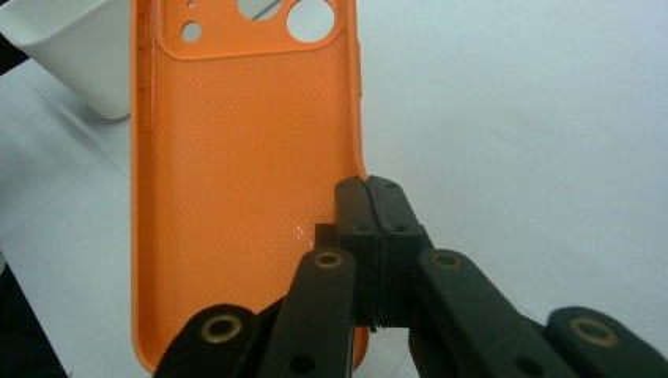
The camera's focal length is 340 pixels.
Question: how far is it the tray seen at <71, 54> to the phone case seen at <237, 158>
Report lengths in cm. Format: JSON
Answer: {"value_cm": 23.3}

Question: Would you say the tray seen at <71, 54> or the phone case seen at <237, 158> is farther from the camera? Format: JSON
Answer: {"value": "tray"}

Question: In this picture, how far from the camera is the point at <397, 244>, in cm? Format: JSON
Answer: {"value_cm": 7.7}

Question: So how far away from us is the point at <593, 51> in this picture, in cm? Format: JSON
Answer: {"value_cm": 27.3}

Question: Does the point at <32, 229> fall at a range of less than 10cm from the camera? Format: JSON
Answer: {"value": false}

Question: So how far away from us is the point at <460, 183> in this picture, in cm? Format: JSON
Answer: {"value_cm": 23.4}

